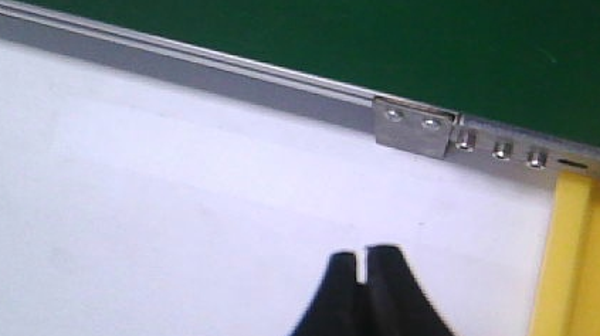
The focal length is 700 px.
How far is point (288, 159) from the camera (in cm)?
34.1
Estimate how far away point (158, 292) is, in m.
0.323
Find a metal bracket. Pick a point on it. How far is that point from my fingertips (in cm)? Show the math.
Where the fingertips would meet: at (377, 305), depth ≈ 11.7 cm
Metal bracket: at (410, 126), depth ≈ 29.5 cm
Forward = object depth - fingertip depth = 29.5 - 11.7 = 17.8 cm
Right of the fingertips ≈ 1.8 cm
Down from the fingertips ≈ -2.7 cm
Total distance = √(forward² + right² + down²) = √(17.8² + 1.8² + (-2.7)²) = 18.1 cm
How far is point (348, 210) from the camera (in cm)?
33.1
